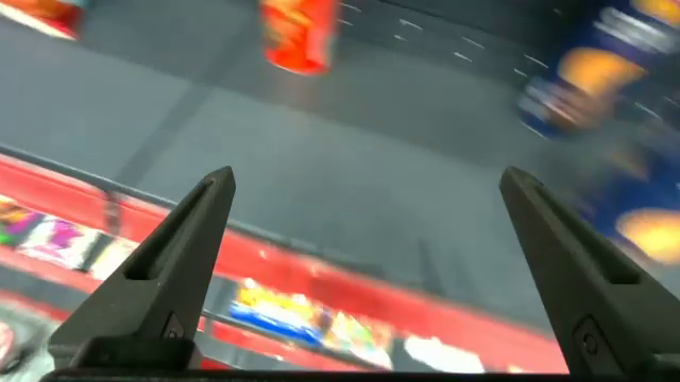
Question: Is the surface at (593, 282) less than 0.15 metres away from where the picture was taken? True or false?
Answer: True

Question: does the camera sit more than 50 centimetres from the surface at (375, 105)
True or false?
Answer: False

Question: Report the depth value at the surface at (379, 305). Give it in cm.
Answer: 27.1

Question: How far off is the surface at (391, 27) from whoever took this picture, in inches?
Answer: 16.4

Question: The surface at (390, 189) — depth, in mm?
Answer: 313

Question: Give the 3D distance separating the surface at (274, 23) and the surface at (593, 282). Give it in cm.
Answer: 34.6

